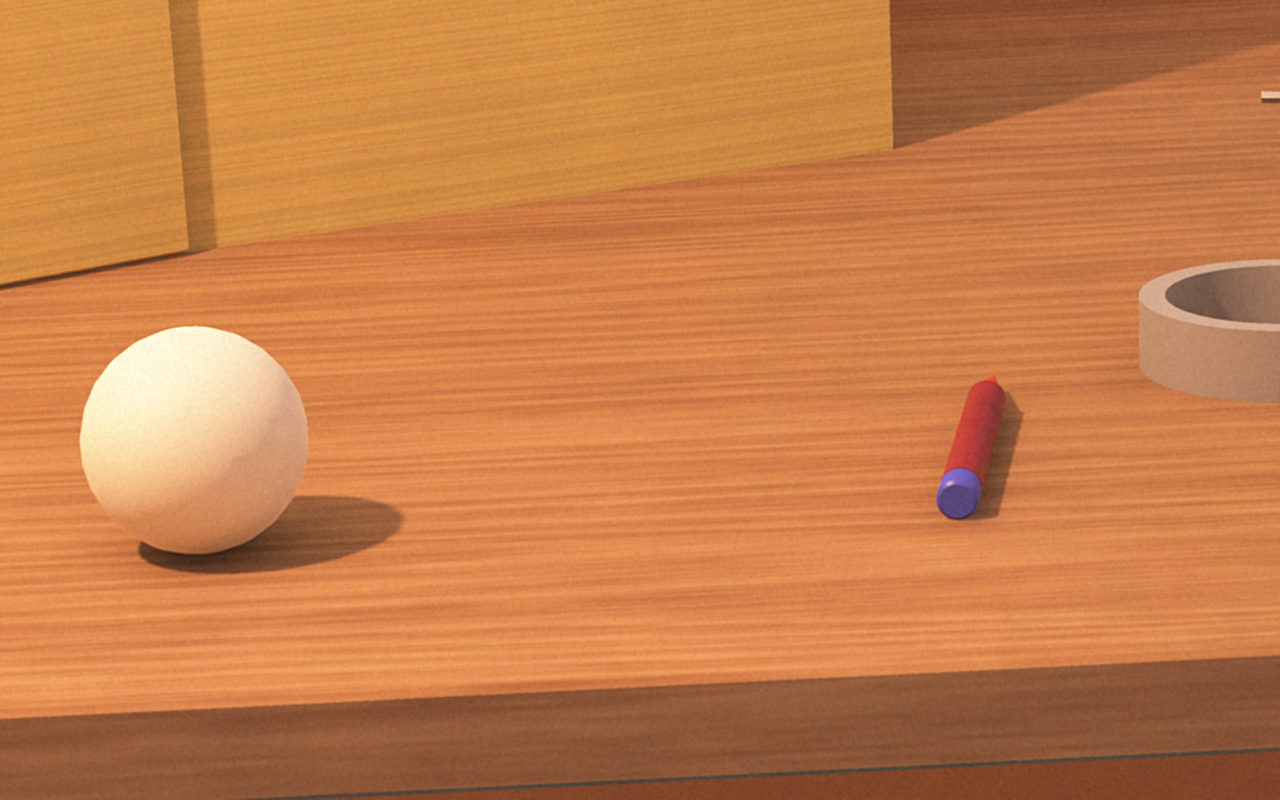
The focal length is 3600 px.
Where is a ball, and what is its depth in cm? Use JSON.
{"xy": [194, 440], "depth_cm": 102.5}
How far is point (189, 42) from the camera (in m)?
1.407
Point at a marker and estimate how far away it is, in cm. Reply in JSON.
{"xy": [971, 450], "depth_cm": 108.5}
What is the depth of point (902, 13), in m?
1.860
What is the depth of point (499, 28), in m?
1.460
